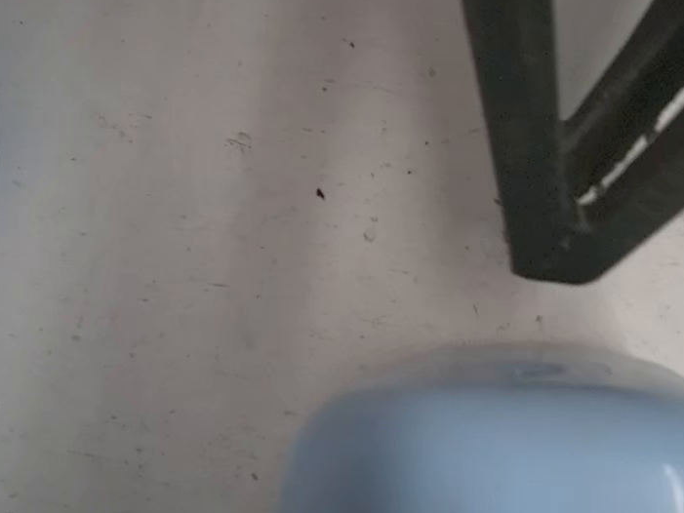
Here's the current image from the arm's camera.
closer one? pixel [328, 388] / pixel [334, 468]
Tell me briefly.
Pixel [334, 468] is in front.
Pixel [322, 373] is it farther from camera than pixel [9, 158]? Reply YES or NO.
NO
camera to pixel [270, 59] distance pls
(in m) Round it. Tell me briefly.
Pixel [270, 59] sits about 0.16 meters away.
